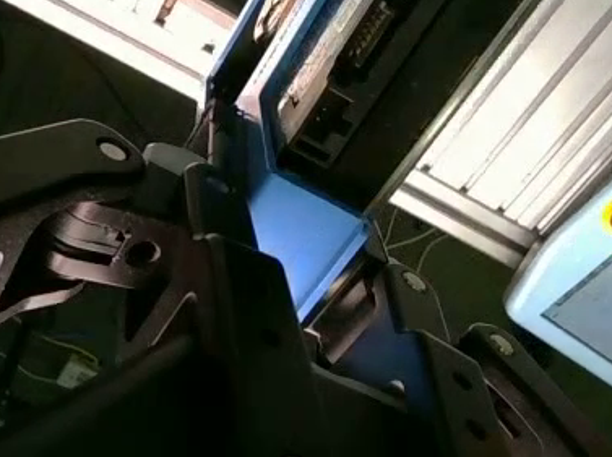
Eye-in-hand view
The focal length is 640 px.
**Question:** What's the distance from my viewpoint to the spot at pixel (60,104)? I need it in centimeters. No need to be exact. Say it as you would aloud.
**Answer:** One hundred twenty-seven centimetres

**Question:** Give the depth of the spot at pixel (484,88) relative to the camera. I need it in centimeters. No need to be exact. Say it as you would aloud.
**Answer:** Fifty centimetres

**Question:** Depth reading at the spot at pixel (408,324)? I need it in centimeters. No need to be exact. Say it as you would aloud.
**Answer:** Eleven centimetres

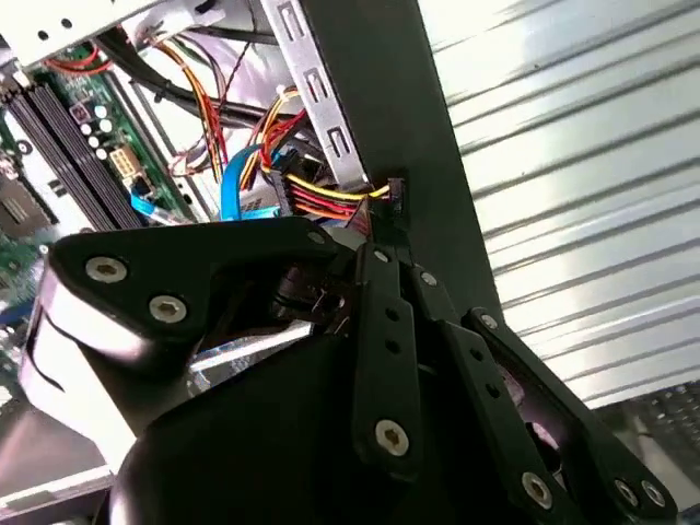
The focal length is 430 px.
**Question:** What's the distance from my viewpoint to the spot at pixel (545,172)? I need it in centimeters. No need to be exact. Say it as you would aloud.
**Answer:** Thirty-five centimetres

**Question:** Give the depth of the spot at pixel (458,24) relative to the camera. I need it in centimeters. No need to be exact. Say it as you would aloud.
**Answer:** Thirty centimetres

**Question:** Depth reading at the spot at pixel (213,273)? I need it in centimeters. No need to be exact. Say it as you would aloud.
**Answer:** Eight centimetres

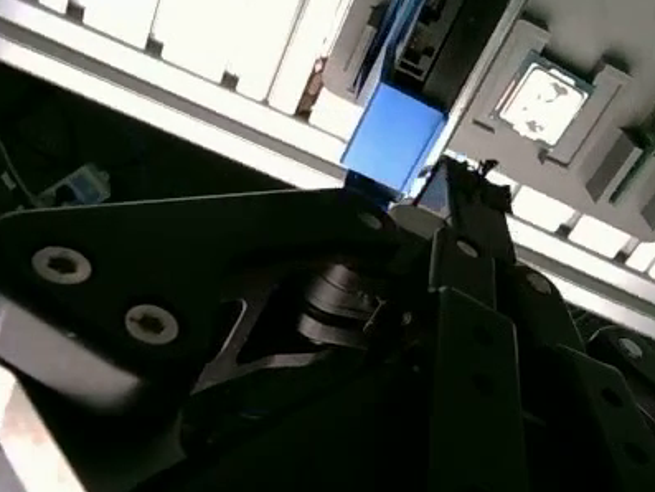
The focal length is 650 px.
**Question:** What's the distance from my viewpoint to the spot at pixel (164,223)? I need it in centimeters. No need to be exact. Say it as you would aloud.
**Answer:** Nine centimetres

**Question:** Give the depth of the spot at pixel (601,316) relative to the camera. I need it in centimeters. No need to be exact. Say it as you would aloud.
**Answer:** Thirty-eight centimetres

**Question:** Depth reading at the spot at pixel (226,121)? I need it in centimeters. No need to be exact. Say it as you would aloud.
**Answer:** Thirty-five centimetres

